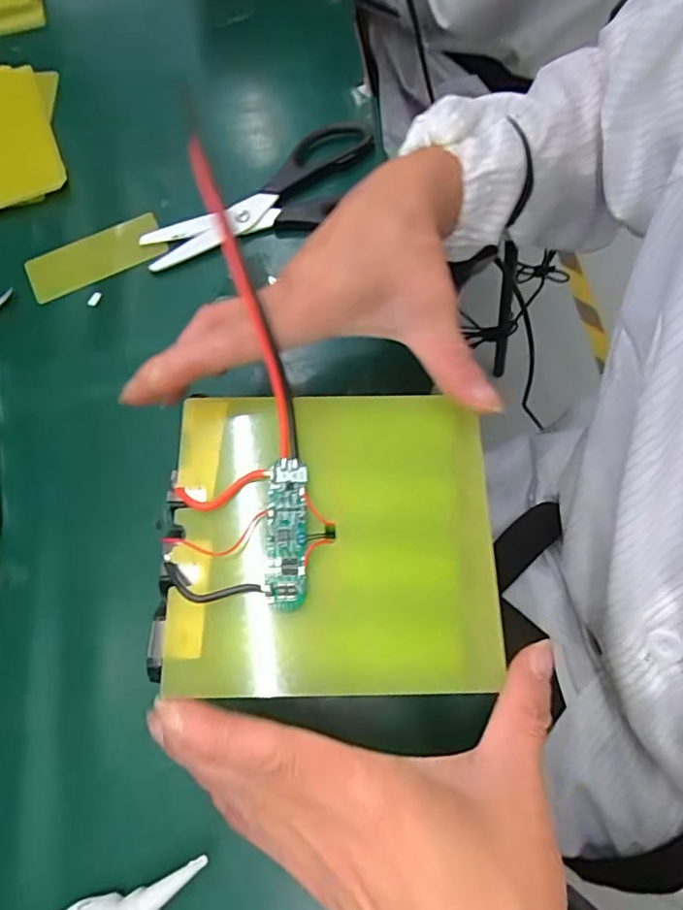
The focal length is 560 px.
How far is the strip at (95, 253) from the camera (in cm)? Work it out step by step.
Edges: (27, 277), (157, 225)
Actual size ≈ 10.0 cm
Apparent size = √((157 - 27)² + (277 - 225)²) = 140 px
Depth = focal length × actual size / apparent size = 560 × 10.0 / 140 = 40.0 cm
